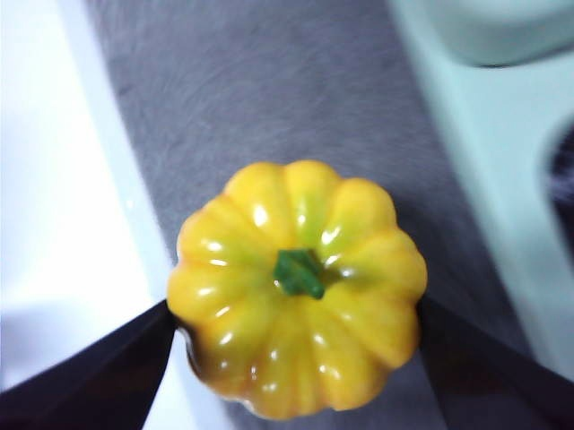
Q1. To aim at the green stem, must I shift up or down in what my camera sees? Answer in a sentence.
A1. In image space, the end effector points at the green stem after moving up.

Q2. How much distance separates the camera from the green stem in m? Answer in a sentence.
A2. Measured from the camera, the green stem is 0.099 m away.

